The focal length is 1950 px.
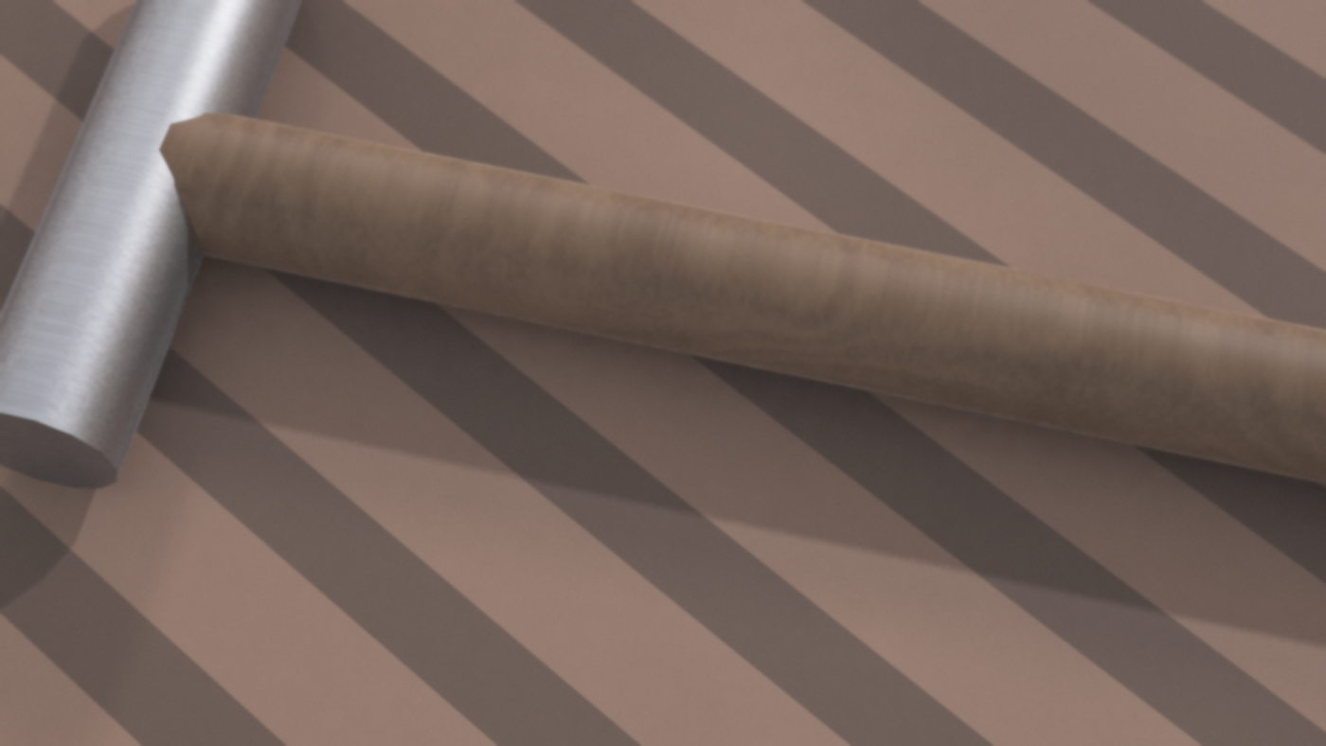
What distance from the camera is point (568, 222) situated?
321mm

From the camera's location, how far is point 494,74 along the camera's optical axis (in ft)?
1.199

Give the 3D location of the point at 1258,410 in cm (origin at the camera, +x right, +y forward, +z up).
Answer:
(9.5, 31.1, -0.6)

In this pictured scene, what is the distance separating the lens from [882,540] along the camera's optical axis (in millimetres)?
324

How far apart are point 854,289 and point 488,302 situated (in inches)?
2.42

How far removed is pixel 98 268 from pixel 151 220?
0.042 feet

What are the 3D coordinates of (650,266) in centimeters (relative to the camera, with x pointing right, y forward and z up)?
(-0.2, 31.9, 1.7)

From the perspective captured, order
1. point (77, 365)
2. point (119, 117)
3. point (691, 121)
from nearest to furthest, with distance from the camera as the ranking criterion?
point (77, 365) → point (119, 117) → point (691, 121)

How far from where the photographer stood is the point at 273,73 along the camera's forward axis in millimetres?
355

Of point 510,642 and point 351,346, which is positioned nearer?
point 510,642

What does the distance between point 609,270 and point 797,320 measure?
0.032 metres

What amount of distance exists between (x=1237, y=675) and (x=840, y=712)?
0.065 m

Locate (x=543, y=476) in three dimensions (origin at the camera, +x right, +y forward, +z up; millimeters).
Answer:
(-20, 328, -17)

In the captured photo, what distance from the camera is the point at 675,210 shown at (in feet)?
1.065

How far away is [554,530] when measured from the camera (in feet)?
1.061

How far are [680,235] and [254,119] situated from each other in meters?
0.078

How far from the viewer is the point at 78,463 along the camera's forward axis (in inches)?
12.38

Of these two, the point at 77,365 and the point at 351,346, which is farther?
the point at 351,346

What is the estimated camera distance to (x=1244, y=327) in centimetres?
31.6

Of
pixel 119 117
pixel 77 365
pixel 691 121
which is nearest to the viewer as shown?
pixel 77 365

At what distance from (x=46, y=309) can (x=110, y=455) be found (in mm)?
26

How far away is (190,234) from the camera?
32.8cm
